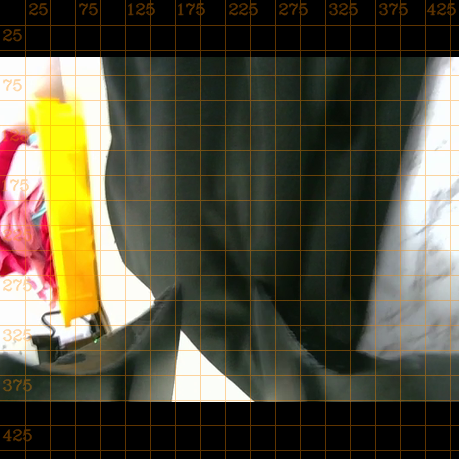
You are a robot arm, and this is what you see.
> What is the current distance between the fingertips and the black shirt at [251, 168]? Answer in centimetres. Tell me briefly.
About 5.5 cm.
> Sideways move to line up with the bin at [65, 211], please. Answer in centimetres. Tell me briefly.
Roughly 23.8 cm left.
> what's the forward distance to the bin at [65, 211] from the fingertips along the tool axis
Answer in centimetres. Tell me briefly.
About 29.5 cm.
